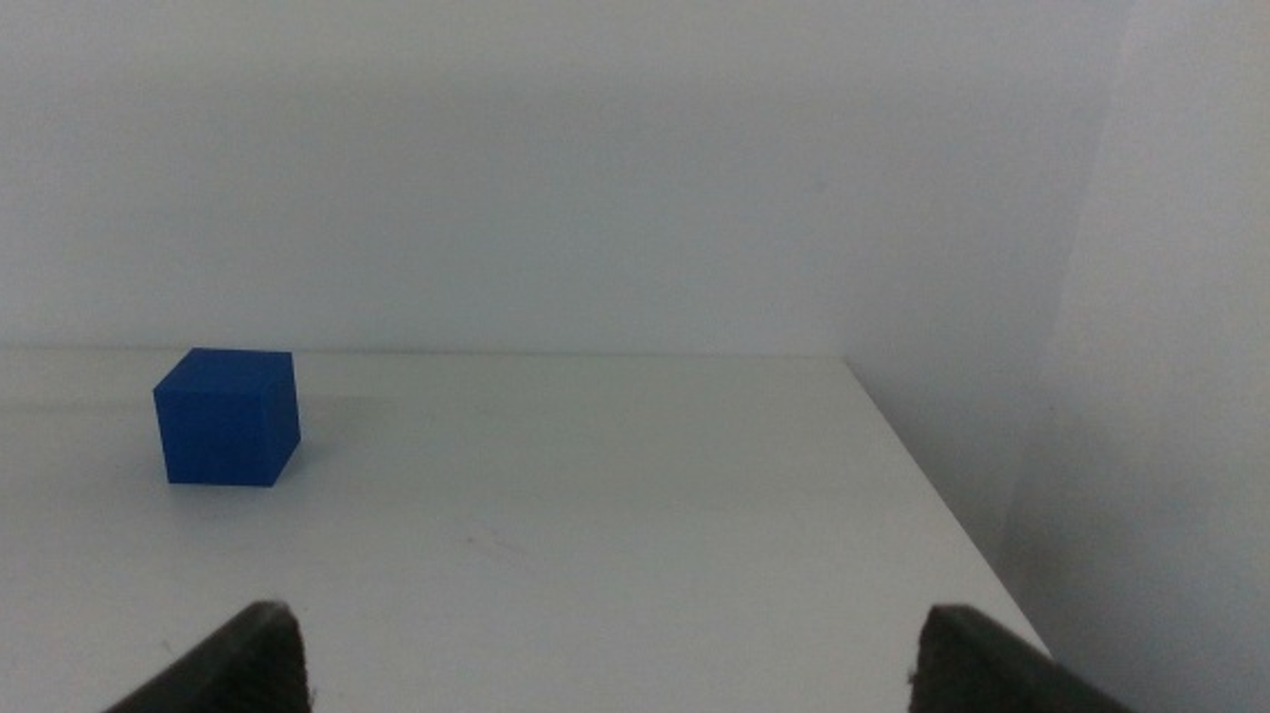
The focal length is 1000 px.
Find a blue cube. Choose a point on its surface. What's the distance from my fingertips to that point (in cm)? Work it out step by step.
Where the fingertips would meet: at (609, 678), depth ≈ 11.9 cm
Blue cube: at (230, 417), depth ≈ 48.1 cm
Forward = object depth − fingertip depth = 48.1 − 11.9 = 36.2 cm
Right of the fingertips ≈ -15.8 cm
Down from the fingertips ≈ -2.7 cm
Total distance = √(forward² + right² + down²) = √(36.2² + (-15.8)² + (-2.7)²) = 39.6 cm
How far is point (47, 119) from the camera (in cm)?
59.7
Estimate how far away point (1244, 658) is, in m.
0.486
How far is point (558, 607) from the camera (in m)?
0.414
